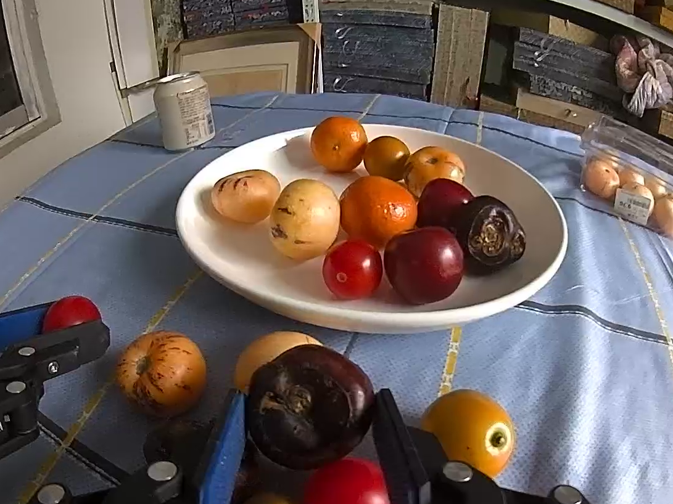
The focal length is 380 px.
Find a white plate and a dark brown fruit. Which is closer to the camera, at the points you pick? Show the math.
White plate: pixel (240, 255), depth ≈ 22.5 cm
Dark brown fruit: pixel (308, 408), depth ≈ 11.2 cm
Compare the depths: 11.2 < 22.5
Closer: dark brown fruit
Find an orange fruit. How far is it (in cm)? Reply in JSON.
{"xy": [339, 138], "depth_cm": 28.1}
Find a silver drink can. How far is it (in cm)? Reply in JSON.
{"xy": [182, 97], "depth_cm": 35.7}
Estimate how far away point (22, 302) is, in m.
0.230
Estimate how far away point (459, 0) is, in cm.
88.1
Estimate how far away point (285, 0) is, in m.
1.059
